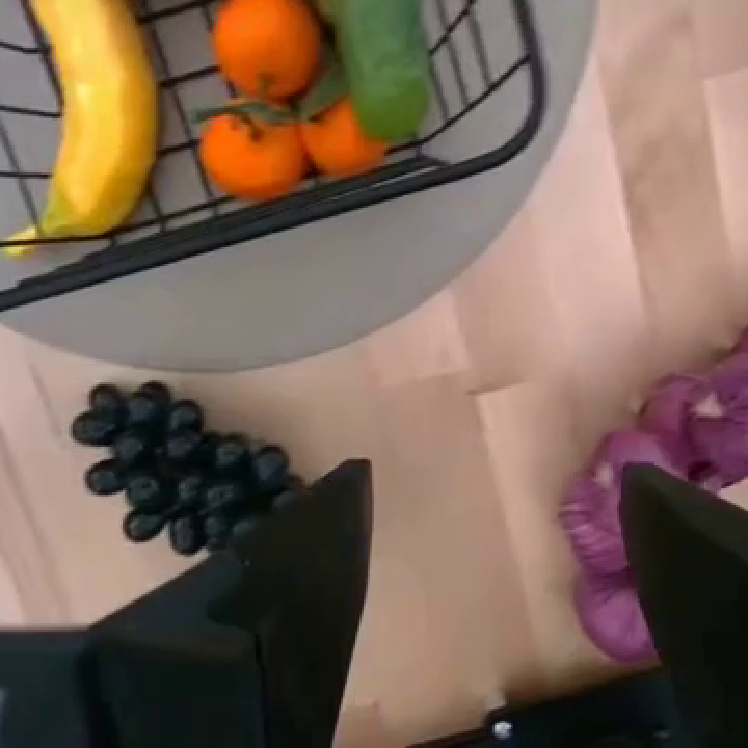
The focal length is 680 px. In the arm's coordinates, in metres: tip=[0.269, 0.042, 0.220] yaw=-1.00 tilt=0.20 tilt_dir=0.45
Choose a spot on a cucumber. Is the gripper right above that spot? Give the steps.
Cucumber: at (366, 32)
Where the gripper would land: (448, 334)
Error right in the image ≈ -0.034 m
Error up in the image ≈ 0.119 m
Image right, in the arm's axes = (cos(yaw), sin(yaw)) = (cos(-1.00), sin(-1.00)) = (0.540, -0.841)
Image up, in the arm's axes = (-sin(yaw), cos(yaw)) = (0.841, 0.540)
Move = error right × image right + error up × image up = -0.034 × (0.540, -0.841) + 0.119 × (0.841, 0.540) = (0.082, 0.093) m
Goal = tip + move = (0.269, 0.042) + (0.082, 0.093) = (0.351, 0.135) m
Length of the move = √(0.082² + 0.093²) = 0.124 m
Lined up (within 0.02 m)? 0.124 ≥ 0.02, so no
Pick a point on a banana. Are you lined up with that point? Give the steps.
Banana: at (98, 52)
Where the gripper would land: (448, 334)
Error right in the image ≈ -0.145 m
Error up in the image ≈ 0.120 m
Image right, in the arm's axes = (cos(yaw), sin(yaw)) = (cos(-1.00), sin(-1.00)) = (0.540, -0.841)
Image up, in the arm's axes = (-sin(yaw), cos(yaw)) = (0.841, 0.540)
Move = error right × image right + error up × image up = -0.145 × (0.540, -0.841) + 0.120 × (0.841, 0.540) = (0.023, 0.187) m
Goal = tip + move = (0.269, 0.042) + (0.023, 0.187) = (0.292, 0.229) m
Length of the move = √(0.023² + 0.187²) = 0.188 m
Lined up (within 0.02 m)? 0.188 ≥ 0.02, so no
